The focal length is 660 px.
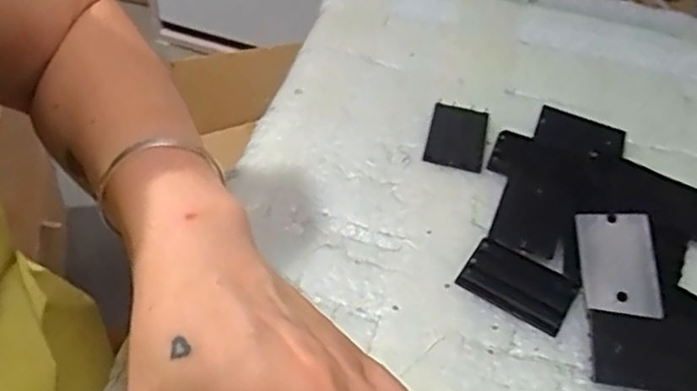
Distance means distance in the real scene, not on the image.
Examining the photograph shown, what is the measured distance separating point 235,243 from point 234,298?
0.096 ft

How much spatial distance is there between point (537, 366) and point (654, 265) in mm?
78

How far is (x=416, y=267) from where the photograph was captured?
344mm

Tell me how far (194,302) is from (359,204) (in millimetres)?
150

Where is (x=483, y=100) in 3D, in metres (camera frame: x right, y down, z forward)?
(0.088, -0.062, 0.429)

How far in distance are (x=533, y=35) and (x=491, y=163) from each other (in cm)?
14.9

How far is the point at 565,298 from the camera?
1.093ft

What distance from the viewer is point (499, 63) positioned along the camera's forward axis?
472 millimetres

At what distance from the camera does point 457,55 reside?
0.48m

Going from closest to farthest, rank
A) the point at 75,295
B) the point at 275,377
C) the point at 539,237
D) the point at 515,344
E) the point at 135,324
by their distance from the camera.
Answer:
the point at 275,377 → the point at 135,324 → the point at 515,344 → the point at 539,237 → the point at 75,295

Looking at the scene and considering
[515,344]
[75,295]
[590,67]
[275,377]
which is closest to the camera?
[275,377]

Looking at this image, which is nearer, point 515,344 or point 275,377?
point 275,377

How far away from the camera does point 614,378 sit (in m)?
0.30

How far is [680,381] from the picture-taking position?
30.3 cm

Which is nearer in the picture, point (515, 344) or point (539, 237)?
point (515, 344)

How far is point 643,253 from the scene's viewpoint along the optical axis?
13.06 inches

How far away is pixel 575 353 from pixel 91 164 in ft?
0.79

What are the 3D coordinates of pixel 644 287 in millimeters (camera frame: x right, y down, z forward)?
(145, 45, 324)

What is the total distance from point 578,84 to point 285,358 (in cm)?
32.3

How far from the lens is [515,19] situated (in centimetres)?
51.3

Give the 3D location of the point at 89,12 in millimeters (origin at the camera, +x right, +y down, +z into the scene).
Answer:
(-134, -95, 341)

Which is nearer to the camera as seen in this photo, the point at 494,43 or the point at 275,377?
the point at 275,377

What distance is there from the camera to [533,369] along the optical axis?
31.1 centimetres
